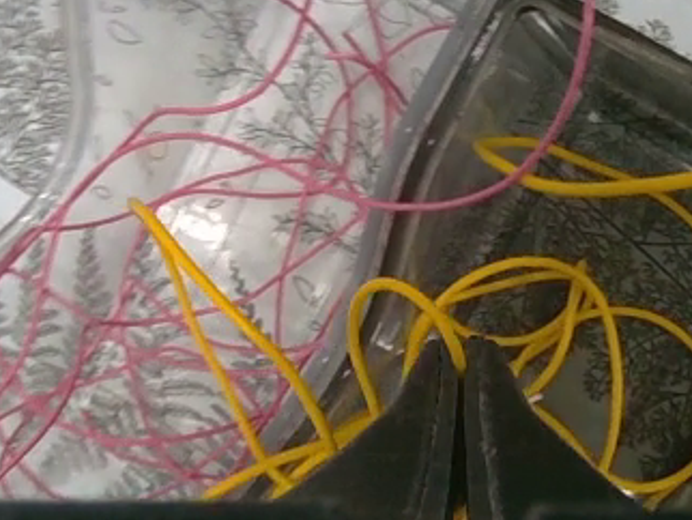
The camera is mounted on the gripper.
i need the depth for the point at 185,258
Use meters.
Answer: 0.224
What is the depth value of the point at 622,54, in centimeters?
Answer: 12.9
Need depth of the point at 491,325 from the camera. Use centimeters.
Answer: 20.0
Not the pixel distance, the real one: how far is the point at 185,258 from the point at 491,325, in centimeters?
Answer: 8.0
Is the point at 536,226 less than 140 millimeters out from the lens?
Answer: nope
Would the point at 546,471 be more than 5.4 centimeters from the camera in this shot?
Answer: yep
